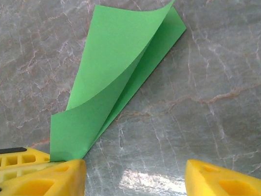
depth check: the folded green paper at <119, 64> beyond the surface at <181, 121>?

Yes

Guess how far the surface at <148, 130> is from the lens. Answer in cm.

The depth is 14.7cm.

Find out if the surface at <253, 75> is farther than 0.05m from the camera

Yes

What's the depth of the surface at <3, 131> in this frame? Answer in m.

Maybe 0.249m.

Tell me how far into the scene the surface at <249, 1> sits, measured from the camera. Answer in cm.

Estimated at 11.2cm.

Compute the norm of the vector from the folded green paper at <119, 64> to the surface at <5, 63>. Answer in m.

Estimated: 0.173m.

